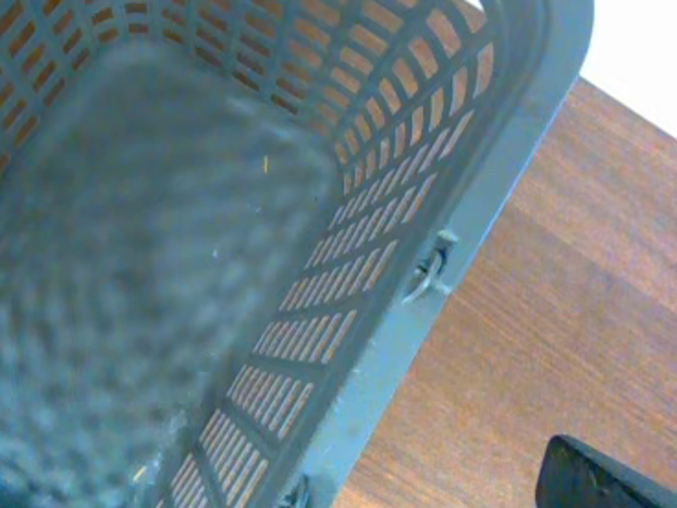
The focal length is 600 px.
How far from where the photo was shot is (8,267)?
43.0 cm

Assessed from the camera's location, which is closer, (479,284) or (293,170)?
(293,170)

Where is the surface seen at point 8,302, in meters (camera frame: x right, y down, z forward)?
(-0.252, 0.037, 0.426)

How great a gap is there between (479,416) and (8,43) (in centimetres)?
45.1

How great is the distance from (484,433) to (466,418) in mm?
19

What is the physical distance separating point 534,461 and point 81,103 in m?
0.474

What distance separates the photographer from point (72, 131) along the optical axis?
0.459 metres

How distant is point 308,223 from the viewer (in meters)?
0.484

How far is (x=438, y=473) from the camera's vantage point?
0.496 meters

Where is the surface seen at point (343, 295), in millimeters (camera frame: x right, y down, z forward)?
(1, 20, 293)

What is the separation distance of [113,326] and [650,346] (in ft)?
1.497

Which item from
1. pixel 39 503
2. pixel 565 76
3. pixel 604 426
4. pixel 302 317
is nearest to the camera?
pixel 565 76

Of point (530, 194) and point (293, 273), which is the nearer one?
point (293, 273)

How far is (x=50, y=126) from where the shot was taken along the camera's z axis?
1.492ft

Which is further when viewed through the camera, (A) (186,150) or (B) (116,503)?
(A) (186,150)

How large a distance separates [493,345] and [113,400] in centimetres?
31.6

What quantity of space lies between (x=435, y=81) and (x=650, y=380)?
1.207 ft

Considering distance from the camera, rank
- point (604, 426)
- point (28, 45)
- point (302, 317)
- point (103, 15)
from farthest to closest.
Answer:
1. point (604, 426)
2. point (103, 15)
3. point (28, 45)
4. point (302, 317)

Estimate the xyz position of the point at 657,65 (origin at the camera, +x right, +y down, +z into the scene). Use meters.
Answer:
(0.270, -0.161, 0.556)

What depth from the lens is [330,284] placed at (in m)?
0.334

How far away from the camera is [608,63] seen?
0.579 meters

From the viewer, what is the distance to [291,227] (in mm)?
482

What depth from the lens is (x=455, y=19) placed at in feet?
1.004
